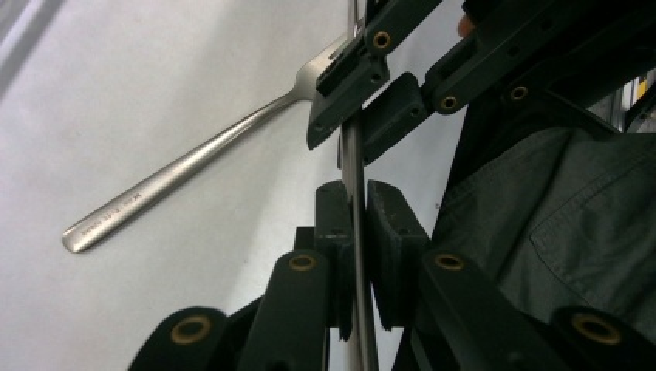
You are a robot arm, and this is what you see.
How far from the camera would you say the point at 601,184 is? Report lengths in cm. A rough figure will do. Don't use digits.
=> Twenty-three centimetres.
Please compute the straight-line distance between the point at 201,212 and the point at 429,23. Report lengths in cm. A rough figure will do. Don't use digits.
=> Seventeen centimetres.
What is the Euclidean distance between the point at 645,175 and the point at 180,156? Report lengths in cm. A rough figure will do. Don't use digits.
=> Twenty-nine centimetres.
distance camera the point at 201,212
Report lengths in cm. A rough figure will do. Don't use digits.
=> Sixteen centimetres.
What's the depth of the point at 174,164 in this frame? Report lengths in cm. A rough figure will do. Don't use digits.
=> Sixteen centimetres.
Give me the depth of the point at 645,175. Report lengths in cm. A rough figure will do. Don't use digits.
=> Twenty-three centimetres.
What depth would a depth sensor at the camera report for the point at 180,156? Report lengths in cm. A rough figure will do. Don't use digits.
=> Seventeen centimetres.
